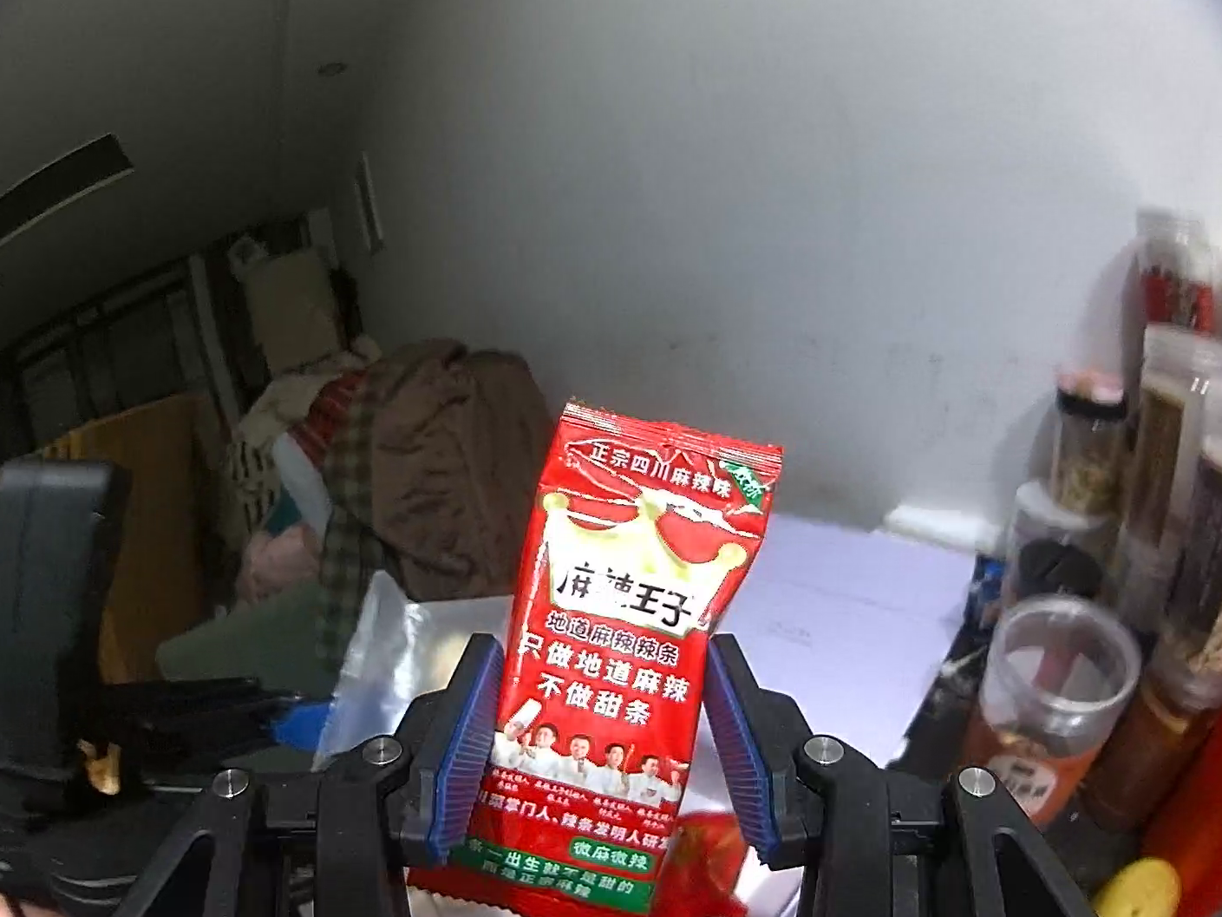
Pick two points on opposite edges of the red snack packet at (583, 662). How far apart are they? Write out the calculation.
Actual size ≈ 4.4 cm
Opposite edges: (509, 641), (700, 697)
Apparent size = √((700 - 509)² + (697 - 641)²) = 199 px
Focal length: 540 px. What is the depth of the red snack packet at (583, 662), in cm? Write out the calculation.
Depth = focal length × actual size / apparent size = 540 × 4.4 / 199 = 11.9 cm
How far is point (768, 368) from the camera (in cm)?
53.5
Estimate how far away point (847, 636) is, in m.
0.34
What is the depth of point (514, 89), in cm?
68.7
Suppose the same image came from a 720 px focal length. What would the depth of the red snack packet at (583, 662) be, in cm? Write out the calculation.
Depth = focal length × actual size / apparent size = 720 × 4.4 / 199 = 15.9 cm
